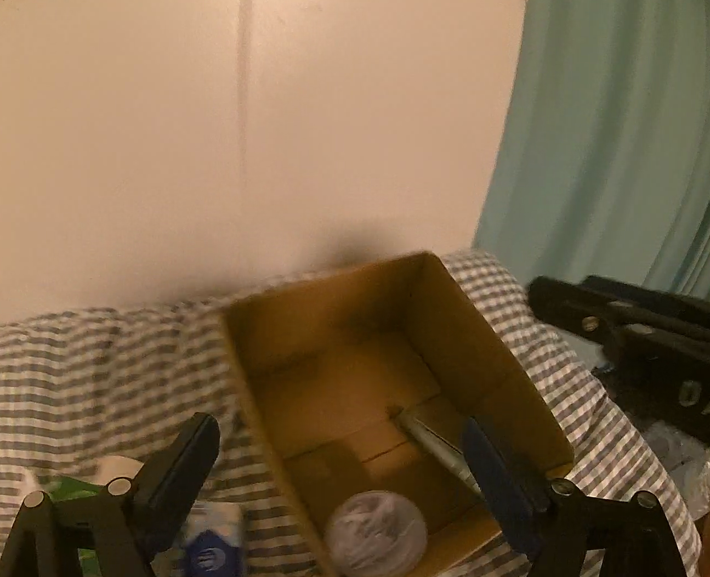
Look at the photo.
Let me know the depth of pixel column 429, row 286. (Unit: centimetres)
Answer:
29.7 centimetres
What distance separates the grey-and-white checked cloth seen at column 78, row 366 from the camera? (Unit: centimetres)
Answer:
27.4 centimetres
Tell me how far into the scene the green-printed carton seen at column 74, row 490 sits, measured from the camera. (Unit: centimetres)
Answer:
15.4 centimetres
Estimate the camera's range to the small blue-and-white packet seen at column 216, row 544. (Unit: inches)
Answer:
7.3 inches
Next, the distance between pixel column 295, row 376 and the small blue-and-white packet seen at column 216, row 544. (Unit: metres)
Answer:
0.171 metres
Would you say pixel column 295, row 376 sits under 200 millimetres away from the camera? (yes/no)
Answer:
No
